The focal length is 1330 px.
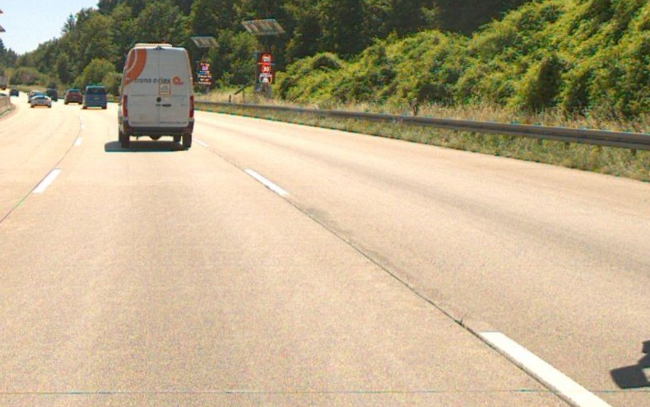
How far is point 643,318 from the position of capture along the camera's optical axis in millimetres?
9421

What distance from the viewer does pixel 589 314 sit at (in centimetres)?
962

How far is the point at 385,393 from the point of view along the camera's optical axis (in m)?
7.00

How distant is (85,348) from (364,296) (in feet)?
9.24

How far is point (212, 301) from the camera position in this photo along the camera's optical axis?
9.83m

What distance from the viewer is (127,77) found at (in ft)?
110

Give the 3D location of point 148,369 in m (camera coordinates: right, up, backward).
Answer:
(-0.97, -0.87, -7.36)

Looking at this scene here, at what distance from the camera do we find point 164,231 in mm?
14643

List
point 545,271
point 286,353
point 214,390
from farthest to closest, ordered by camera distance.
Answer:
point 545,271 > point 286,353 > point 214,390

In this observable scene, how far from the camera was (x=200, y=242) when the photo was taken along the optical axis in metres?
13.6

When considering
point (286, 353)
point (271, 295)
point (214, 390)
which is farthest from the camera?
point (271, 295)

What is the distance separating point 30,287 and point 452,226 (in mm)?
6501

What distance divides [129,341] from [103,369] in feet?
2.76

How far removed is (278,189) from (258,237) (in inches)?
282

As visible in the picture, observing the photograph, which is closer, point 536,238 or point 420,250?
point 420,250

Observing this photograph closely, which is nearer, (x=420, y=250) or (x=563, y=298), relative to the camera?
(x=563, y=298)

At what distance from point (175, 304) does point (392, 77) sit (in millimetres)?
64299

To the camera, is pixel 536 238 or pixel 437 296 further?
pixel 536 238

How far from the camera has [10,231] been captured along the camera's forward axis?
14425mm

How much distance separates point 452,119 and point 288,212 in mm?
28868

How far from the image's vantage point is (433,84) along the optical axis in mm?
55541

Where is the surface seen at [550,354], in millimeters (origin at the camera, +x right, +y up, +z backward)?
(1305, -832, -8079)

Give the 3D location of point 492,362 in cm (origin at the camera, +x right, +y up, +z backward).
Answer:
(94, -86, -784)
